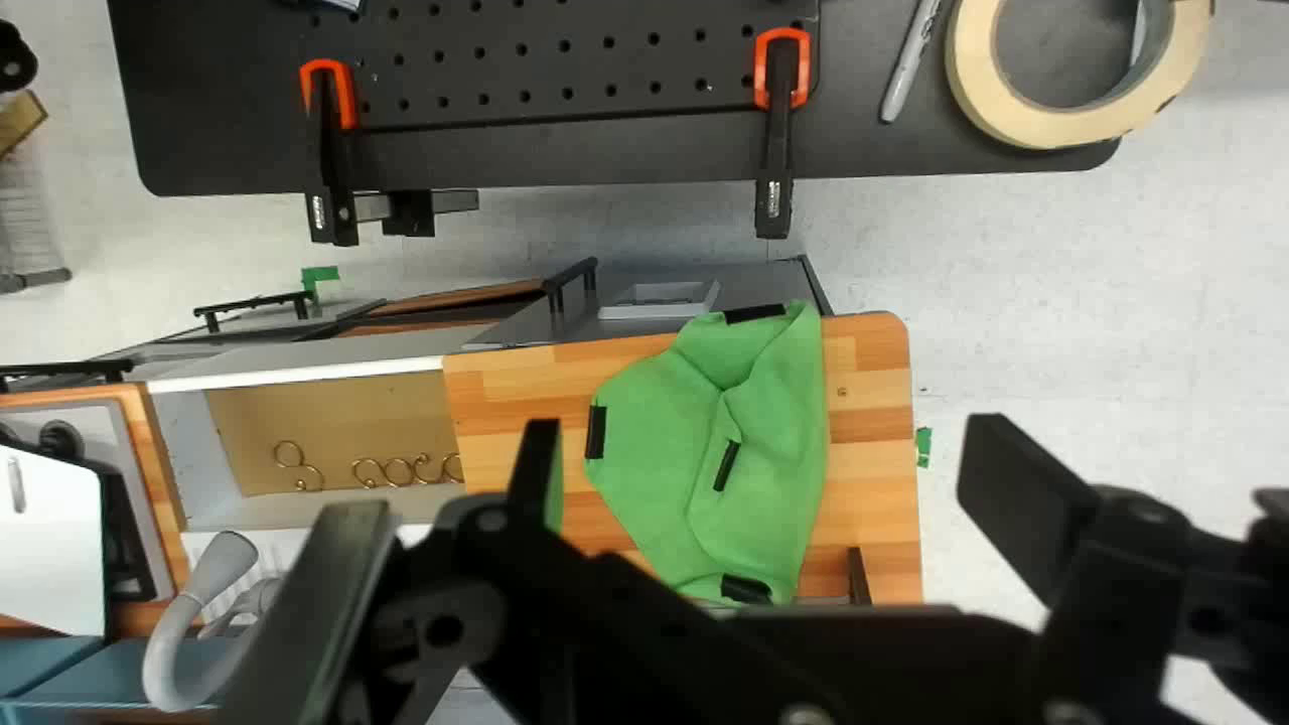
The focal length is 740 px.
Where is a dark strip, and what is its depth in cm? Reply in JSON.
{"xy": [767, 310], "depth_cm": 59.2}
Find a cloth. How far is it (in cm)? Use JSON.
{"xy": [718, 396], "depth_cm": 59.8}
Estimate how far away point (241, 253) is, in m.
1.347
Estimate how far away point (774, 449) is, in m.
0.576
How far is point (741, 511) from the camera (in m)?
0.607
